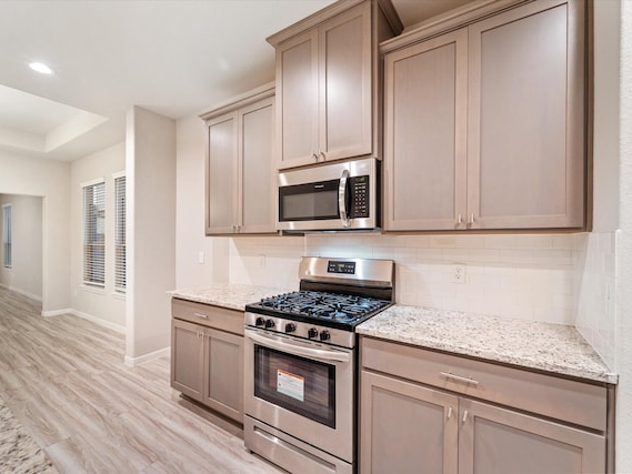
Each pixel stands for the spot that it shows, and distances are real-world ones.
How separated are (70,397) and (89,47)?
9.55 ft

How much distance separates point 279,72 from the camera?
221cm

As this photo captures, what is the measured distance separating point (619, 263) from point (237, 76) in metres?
2.87

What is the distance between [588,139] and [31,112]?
5751 millimetres

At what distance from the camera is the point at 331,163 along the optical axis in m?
1.99

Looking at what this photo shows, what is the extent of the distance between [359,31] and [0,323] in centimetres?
684

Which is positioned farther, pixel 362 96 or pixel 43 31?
pixel 43 31

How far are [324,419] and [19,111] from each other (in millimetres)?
5253

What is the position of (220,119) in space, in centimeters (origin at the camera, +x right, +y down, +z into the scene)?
(-83, -103, 271)

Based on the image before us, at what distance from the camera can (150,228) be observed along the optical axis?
3.49m

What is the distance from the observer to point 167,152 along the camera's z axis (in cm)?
368

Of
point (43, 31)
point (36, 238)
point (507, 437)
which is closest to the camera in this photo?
point (507, 437)

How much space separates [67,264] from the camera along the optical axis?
581 centimetres

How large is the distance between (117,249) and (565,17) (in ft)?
17.6

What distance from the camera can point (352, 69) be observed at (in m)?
1.89

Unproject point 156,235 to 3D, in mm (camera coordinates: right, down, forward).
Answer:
(-1826, -12, 3553)

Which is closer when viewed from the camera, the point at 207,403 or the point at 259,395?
the point at 259,395

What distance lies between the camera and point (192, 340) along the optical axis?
97.6 inches

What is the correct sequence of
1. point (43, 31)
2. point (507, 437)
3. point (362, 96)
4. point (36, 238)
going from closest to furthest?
point (507, 437), point (362, 96), point (43, 31), point (36, 238)

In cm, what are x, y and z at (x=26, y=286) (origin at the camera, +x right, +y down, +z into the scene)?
(-700, 121, 752)

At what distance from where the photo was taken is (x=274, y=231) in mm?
2372

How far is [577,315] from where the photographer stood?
1.57 meters
